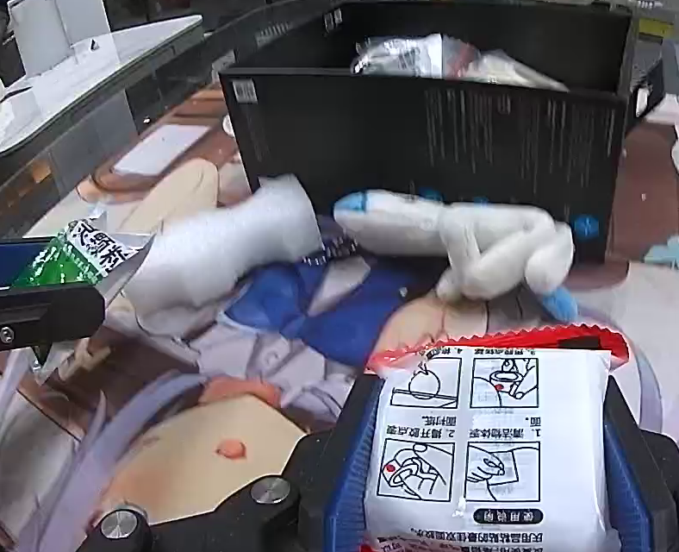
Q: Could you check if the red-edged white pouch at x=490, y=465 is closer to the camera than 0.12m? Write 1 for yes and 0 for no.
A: 1
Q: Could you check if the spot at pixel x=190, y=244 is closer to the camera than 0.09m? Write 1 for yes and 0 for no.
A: 0
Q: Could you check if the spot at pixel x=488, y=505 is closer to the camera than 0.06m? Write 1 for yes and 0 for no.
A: 0
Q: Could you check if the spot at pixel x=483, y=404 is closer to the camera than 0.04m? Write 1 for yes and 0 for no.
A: 0
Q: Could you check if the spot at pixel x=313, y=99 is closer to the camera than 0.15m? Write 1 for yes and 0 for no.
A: 0
